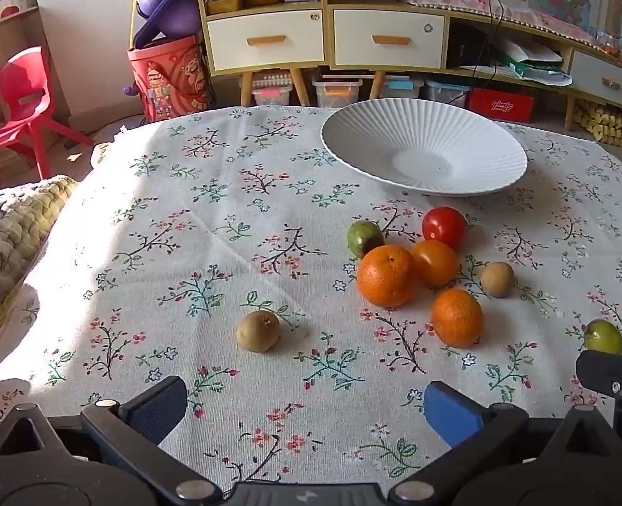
How far into the scene is the red chair at pixel column 26, row 105, counting from the camera? (Unit: cm) Answer in a sentence.
Answer:
The camera sees the red chair at pixel column 26, row 105 at a depth of 102.8 centimetres.
How much distance lies between the red bucket at pixel column 168, row 80 and the white ribbed plate at pixel column 357, row 130, point to point? (Unit: cm) Answer in a sentence.
Answer:
The real-world distance between the red bucket at pixel column 168, row 80 and the white ribbed plate at pixel column 357, row 130 is approximately 98.6 centimetres.
How long would a straight line from the red tomato at pixel column 444, row 227 to the green fruit at pixel column 365, row 238 be? (Unit: cm) Answer in a sentence.
Answer:
From the red tomato at pixel column 444, row 227 to the green fruit at pixel column 365, row 238 it is 6.3 centimetres.
Along the viewing direction, how far away is the green lime at pixel column 604, row 337? (Unit: cm) Answer in a sentence.
Answer:
The green lime at pixel column 604, row 337 is at a depth of 19.3 centimetres.
